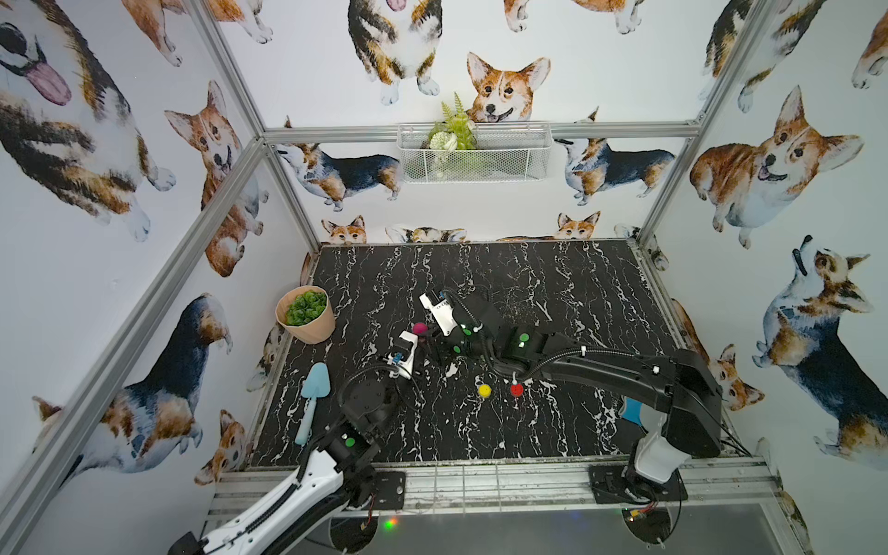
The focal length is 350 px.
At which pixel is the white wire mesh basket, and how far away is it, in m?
(521, 151), 0.863 m
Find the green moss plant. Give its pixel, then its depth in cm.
(307, 305), 92.7 cm
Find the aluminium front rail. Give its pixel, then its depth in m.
(565, 491), 0.756 m
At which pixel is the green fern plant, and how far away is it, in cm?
(456, 132), 84.0 cm
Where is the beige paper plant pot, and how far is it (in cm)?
(312, 331), 90.5 cm
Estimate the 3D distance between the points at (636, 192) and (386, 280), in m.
0.871
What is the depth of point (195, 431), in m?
0.699
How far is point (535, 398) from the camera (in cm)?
88.9
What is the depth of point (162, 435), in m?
0.619
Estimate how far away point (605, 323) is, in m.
1.026
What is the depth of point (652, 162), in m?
1.060
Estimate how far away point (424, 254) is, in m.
1.211
